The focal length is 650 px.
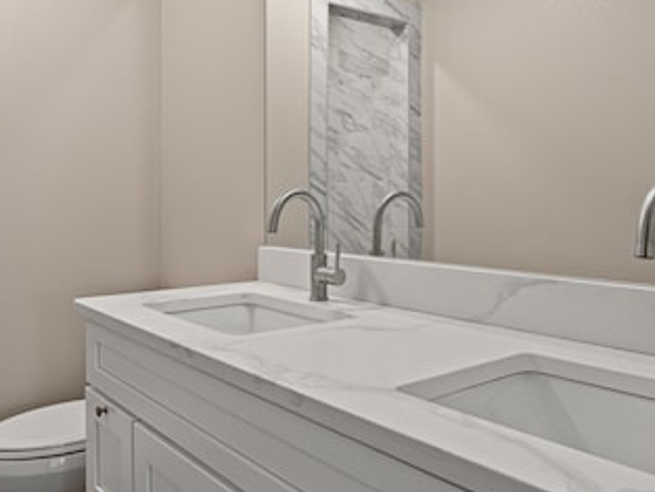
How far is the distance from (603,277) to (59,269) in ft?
6.16

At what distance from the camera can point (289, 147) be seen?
1.94 metres

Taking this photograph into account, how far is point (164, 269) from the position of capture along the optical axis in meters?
2.60

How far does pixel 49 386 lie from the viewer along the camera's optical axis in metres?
2.35

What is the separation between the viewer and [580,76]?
1214 millimetres

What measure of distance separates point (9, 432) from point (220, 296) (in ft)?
2.70

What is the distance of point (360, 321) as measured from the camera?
138 cm

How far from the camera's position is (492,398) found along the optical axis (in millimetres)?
1048

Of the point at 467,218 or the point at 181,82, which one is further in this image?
the point at 181,82

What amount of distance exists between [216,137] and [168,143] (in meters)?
0.37

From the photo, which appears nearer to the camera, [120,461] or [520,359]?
[520,359]

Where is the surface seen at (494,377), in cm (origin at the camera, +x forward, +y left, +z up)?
(106, -27, -21)

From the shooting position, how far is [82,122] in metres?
2.37

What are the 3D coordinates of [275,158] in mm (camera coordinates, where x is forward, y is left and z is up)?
(1987, 164, 275)

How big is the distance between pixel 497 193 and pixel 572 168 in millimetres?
178

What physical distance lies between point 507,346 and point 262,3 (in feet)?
4.50

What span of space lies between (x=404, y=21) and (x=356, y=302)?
2.32ft

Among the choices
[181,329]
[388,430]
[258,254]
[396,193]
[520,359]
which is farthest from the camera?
[258,254]

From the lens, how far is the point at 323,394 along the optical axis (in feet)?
2.85

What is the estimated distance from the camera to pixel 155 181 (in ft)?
8.44

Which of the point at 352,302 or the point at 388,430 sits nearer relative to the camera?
the point at 388,430

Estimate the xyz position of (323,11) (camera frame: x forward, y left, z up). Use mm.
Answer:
(1760, 13, 652)

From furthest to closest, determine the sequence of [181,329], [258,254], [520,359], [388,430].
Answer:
[258,254], [181,329], [520,359], [388,430]
